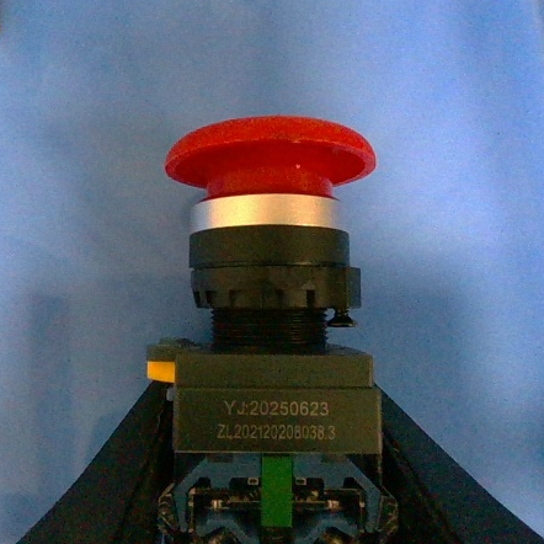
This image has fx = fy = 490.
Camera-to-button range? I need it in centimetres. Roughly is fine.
8 cm

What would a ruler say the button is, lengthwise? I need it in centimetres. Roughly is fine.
4 cm

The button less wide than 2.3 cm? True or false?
True

